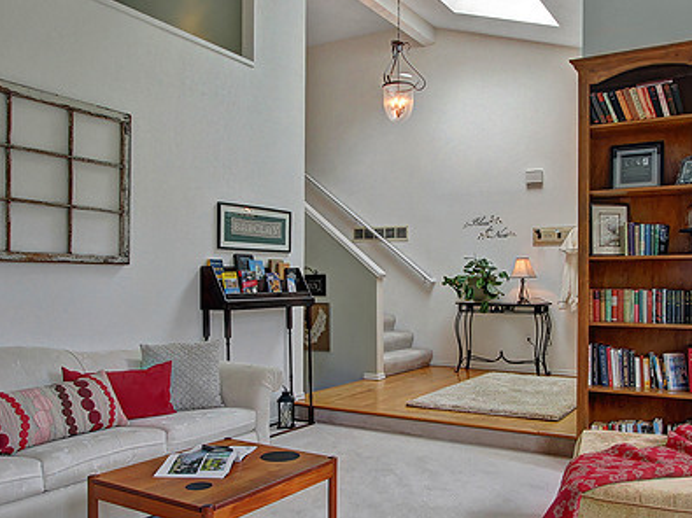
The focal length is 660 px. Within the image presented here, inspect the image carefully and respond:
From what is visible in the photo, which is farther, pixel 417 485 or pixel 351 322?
pixel 351 322

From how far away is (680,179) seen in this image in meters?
3.70

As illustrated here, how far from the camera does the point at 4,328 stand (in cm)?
350

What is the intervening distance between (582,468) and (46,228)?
298cm

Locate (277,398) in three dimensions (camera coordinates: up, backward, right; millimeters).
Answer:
(-1076, -5122, -513)

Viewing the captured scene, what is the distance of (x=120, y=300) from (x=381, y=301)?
297 centimetres

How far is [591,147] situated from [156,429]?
3.06 m

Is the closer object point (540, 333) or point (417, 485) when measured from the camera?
point (417, 485)

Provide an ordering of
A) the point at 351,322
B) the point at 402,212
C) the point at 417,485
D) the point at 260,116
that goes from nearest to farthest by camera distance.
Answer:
the point at 417,485 → the point at 260,116 → the point at 351,322 → the point at 402,212

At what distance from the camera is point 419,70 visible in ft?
26.4

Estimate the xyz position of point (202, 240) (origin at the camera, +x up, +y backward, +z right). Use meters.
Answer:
(0.12, -4.70, -0.98)

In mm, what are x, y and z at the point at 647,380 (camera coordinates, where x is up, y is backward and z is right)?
(-726, -3770, 1798)

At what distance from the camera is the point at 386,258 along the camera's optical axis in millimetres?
8171

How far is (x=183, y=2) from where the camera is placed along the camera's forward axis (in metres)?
5.79

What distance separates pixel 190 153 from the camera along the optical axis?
462cm

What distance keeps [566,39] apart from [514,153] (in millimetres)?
1307

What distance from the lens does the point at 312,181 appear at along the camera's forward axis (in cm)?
873

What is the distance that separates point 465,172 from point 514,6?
1.92 metres

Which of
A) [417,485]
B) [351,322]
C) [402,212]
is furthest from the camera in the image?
[402,212]

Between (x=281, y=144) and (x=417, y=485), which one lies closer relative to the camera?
(x=417, y=485)

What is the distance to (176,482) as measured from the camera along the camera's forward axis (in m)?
2.38

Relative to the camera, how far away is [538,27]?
6577 millimetres

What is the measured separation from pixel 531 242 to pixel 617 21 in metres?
3.35
